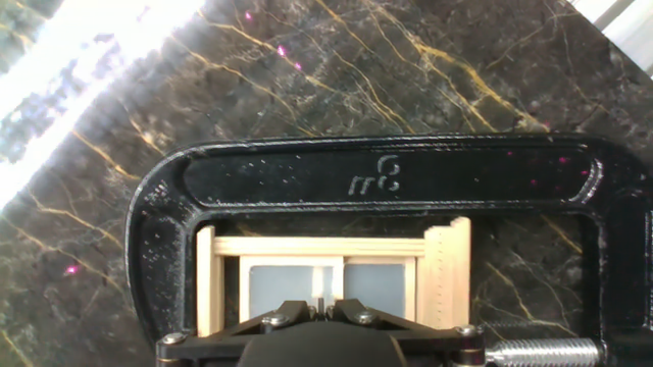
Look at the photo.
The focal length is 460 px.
[INFO] est. distance point (27, 16) to the clamp at (378, 178) (centimeters): 22.5
[INFO] estimated depth of the clamp at (378, 178) (centimeters): 25.4
[INFO] point (491, 304) depth (centimeters): 26.9
[INFO] range point (247, 167) to point (491, 304) (centimeters): 16.1
[INFO] point (579, 224)–point (396, 301) distance (centimeters): 11.3
